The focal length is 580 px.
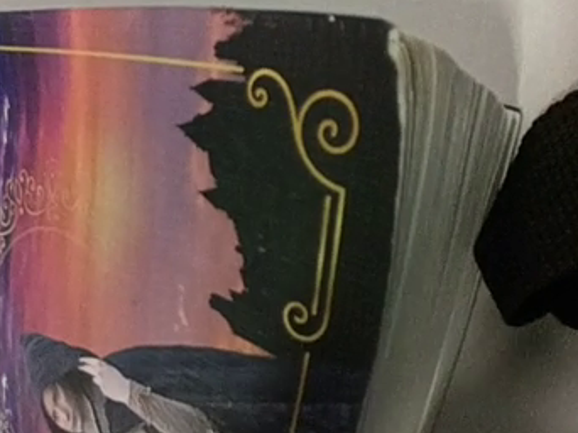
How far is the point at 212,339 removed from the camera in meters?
0.079

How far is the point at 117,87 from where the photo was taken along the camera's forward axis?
0.286 feet

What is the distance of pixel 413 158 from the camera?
6.2 cm

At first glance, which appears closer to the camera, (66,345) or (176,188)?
(176,188)

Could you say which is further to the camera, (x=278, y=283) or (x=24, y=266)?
(x=24, y=266)

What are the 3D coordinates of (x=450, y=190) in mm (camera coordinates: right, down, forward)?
(20, -3, 70)

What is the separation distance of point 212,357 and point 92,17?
5.9 cm

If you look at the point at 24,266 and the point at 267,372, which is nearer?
the point at 267,372

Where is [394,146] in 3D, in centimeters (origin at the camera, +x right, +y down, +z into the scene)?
(1.1, -0.7, 6.0)

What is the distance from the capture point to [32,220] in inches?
4.23

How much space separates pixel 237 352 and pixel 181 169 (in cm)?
2.6

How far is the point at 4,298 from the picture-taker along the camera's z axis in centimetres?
11.9

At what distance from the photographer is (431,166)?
65mm

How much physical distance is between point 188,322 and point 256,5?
65mm

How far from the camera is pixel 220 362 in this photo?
7.8cm

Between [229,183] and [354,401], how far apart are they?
3.1 cm

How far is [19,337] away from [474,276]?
0.094 meters

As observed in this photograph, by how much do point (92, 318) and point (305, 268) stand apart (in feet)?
0.155

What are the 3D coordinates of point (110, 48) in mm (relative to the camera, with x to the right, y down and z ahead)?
(-28, -27, 88)

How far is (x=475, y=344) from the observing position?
0.289 feet

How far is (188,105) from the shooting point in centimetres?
7.8
